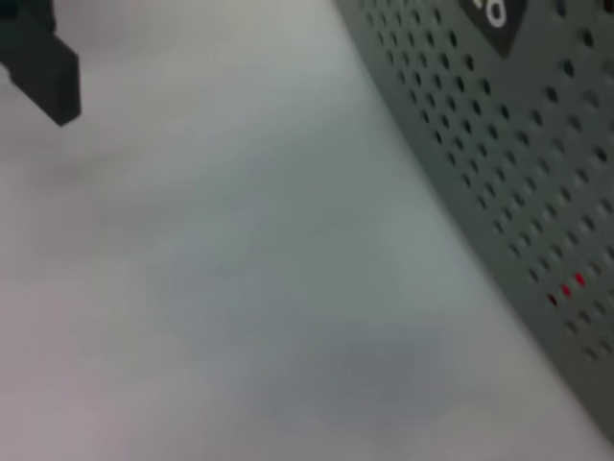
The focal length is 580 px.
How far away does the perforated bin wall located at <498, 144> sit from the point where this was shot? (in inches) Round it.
7 inches
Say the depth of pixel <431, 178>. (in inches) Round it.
10 inches
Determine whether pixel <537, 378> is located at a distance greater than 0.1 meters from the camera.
Yes
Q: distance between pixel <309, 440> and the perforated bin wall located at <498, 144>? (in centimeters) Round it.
12 centimeters
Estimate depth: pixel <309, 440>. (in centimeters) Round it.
22 centimeters
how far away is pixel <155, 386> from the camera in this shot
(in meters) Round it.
0.22 meters
